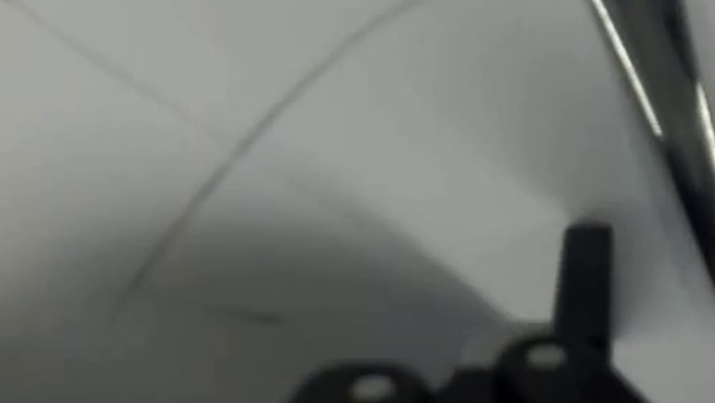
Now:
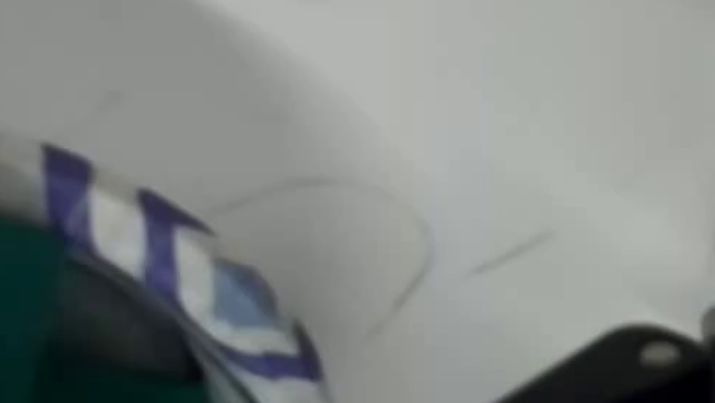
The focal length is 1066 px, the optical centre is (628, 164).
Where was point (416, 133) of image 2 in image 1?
out of view
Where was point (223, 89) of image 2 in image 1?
out of view
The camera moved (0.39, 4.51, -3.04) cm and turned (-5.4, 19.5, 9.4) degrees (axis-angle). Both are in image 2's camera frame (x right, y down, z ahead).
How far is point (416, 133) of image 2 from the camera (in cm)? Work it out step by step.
Same point in image 1: out of view, so can't triangulate
Depth by eye ≈ 20.9 cm
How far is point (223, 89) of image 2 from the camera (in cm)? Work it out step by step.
Same point in image 1: out of view, so can't triangulate
Depth by eye ≈ 19.3 cm
